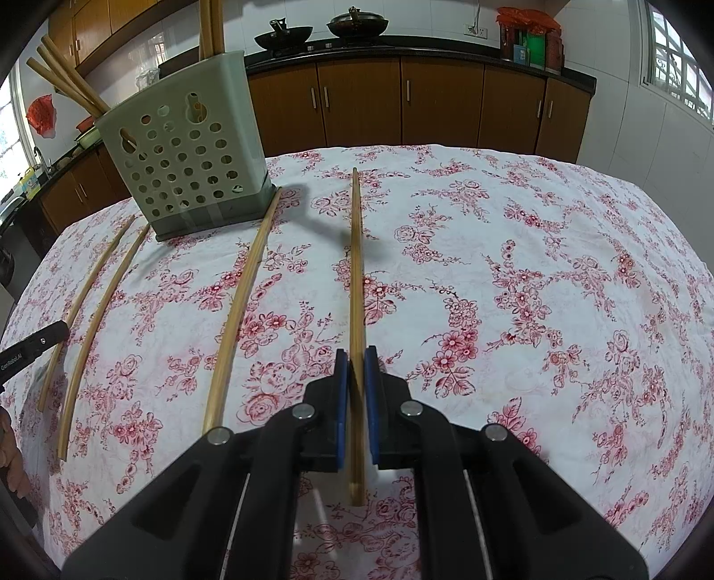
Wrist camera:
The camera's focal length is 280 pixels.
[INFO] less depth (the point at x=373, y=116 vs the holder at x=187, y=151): holder at x=187, y=151
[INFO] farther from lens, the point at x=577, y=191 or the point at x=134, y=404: point at x=577, y=191
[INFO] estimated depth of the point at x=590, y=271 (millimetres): 157
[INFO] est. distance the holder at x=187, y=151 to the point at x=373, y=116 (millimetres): 1230
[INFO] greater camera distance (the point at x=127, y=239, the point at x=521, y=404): point at x=127, y=239
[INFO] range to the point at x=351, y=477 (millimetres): 95
